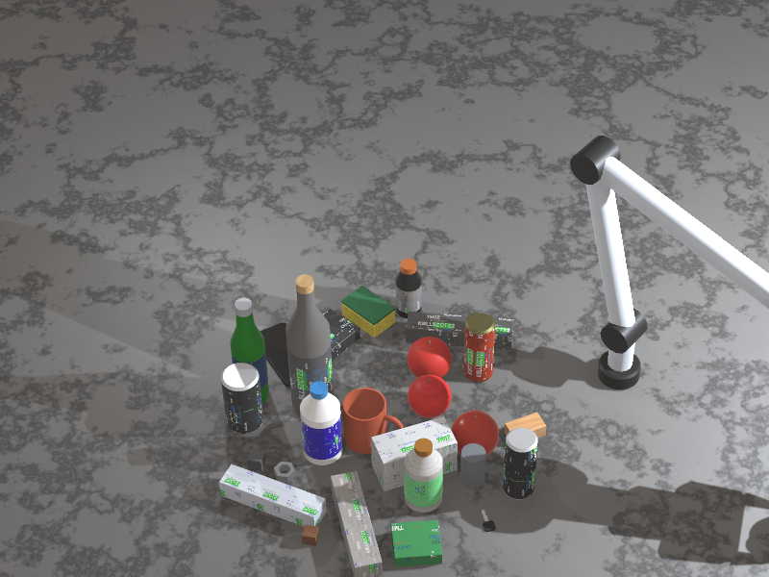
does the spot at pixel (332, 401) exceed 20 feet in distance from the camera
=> no
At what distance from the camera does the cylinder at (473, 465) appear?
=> 9.2 feet
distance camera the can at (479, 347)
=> 9.7 feet
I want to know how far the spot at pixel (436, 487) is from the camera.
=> 9.1 feet
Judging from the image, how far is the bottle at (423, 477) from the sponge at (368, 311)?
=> 1.5 feet
